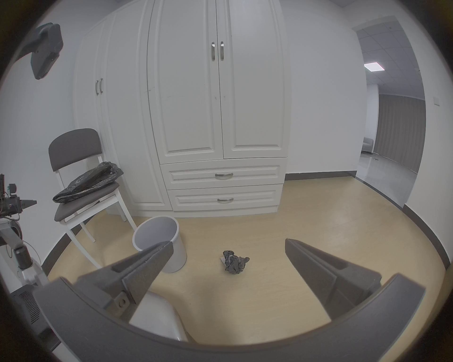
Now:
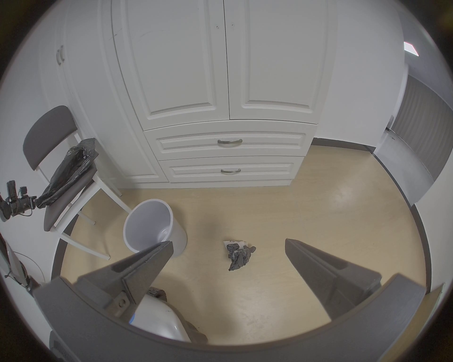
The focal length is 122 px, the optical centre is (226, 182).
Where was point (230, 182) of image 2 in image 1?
[225, 211]
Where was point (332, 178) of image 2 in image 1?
[315, 203]
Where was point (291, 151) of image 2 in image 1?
[271, 180]
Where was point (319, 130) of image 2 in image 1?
[299, 166]
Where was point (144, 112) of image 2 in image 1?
[163, 151]
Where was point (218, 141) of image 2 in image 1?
[215, 175]
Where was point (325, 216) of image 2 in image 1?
[312, 232]
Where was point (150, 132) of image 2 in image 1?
[165, 165]
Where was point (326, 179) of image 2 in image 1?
[310, 204]
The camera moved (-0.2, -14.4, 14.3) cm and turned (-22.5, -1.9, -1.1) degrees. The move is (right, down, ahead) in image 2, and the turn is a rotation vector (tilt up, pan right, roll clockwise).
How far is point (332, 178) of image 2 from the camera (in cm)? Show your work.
Match in image 1: (315, 203)
Lens distortion: too large to triangulate
Estimated depth: about 81.7 cm
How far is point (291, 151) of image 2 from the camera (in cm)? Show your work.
Match in image 1: (271, 180)
Lens distortion: too large to triangulate
Estimated depth: about 55.8 cm
